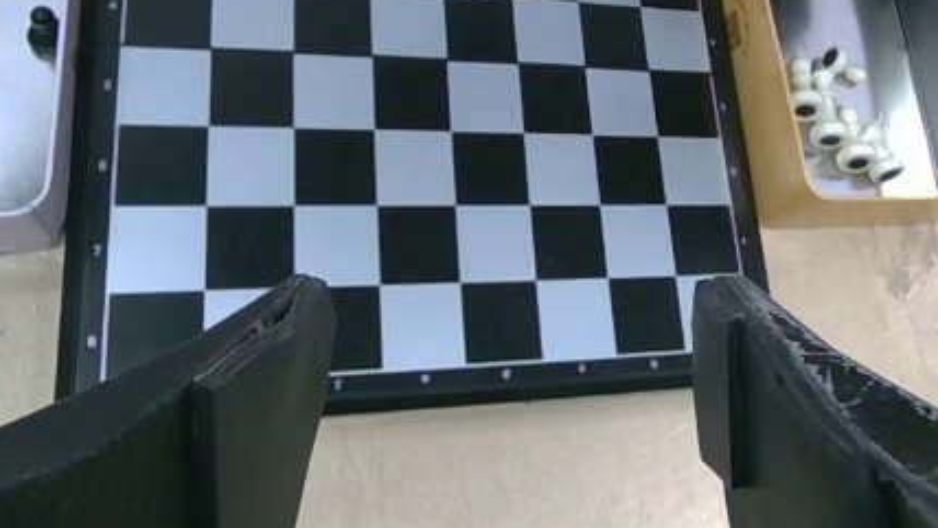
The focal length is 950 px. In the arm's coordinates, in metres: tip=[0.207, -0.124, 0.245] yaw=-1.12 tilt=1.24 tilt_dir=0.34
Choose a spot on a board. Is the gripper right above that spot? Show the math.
Board: at (406, 108)
Where the gripper would land: (344, 431)
Offset right in the picture ~ 0.011 m
Offset up in the picture ~ 0.126 m
Picture right, in the arm's axes = (cos(yaw), sin(yaw)) = (cos(-1.12), sin(-1.12)) = (0.436, -0.900)
Picture up, in the arm's axes = (-sin(yaw), cos(yaw)) = (0.900, 0.436)
Move = offset right * picture right + offset up * picture up = 0.011 * (0.436, -0.900) + 0.126 * (0.900, 0.436) = (0.118, 0.045) m
Target = tip + move = (0.207, -0.124) + (0.118, 0.045) = (0.325, -0.079) m
Distance to move = sqrt(0.118**2 + 0.045**2) = 0.126 m
Lined up (within 0.02 m)? 0.126 >= 0.02, so no
